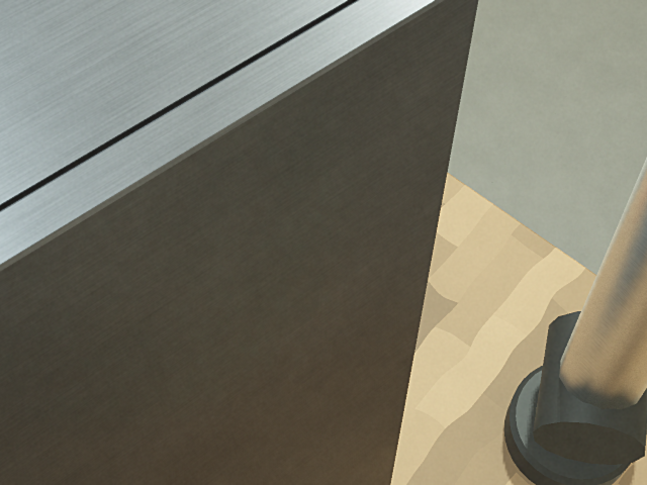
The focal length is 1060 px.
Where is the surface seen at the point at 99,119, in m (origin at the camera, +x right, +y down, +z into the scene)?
(-0.055, -0.030, 0.264)

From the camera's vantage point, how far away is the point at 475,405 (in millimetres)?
808

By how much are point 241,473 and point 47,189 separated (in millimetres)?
253

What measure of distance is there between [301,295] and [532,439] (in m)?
0.44

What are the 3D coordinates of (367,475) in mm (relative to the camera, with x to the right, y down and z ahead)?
(27, 142, 647)

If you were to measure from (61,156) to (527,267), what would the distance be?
0.65 m

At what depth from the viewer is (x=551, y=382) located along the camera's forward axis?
696 mm

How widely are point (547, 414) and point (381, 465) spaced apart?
0.12 m

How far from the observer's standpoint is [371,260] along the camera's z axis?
38.9 cm

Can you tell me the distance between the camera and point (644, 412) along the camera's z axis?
68.2cm

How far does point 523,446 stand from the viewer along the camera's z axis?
757 mm

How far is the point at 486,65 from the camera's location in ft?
5.71

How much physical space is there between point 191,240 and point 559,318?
0.47 metres

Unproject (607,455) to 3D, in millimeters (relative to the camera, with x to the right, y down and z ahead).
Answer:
(189, 142, 703)

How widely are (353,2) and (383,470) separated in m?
0.43

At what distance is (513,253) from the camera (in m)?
0.87

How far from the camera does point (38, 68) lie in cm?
27.2

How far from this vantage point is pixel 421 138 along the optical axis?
34.0 cm
